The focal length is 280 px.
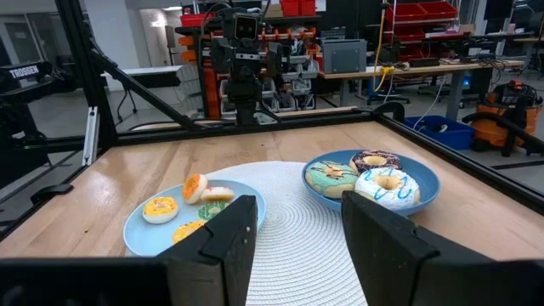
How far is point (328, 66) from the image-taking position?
7.511 feet

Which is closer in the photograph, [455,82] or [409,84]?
[455,82]

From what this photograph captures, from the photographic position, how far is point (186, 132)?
0.734 m

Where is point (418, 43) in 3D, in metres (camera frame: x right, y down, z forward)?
(1.830, -1.390, 3.415)

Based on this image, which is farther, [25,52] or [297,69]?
[25,52]

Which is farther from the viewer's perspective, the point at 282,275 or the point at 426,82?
the point at 426,82

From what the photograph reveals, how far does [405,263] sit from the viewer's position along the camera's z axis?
6.4 centimetres

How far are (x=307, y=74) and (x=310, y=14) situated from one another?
0.471 m

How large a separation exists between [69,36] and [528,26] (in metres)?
4.580

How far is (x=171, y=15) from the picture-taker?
451.8 cm

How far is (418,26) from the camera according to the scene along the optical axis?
351.5cm

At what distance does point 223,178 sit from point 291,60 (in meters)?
1.955

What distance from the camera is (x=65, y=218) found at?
41.9cm

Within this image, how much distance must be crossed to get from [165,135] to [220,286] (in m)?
0.726

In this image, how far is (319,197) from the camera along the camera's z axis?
1.223 feet

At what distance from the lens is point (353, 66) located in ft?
7.354

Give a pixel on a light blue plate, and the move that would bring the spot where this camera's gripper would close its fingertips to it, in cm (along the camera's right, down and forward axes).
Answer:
(139,231), offset (-18.5, 8.2, 24.9)

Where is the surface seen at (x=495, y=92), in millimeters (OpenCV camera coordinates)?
(1892, -531, 2311)
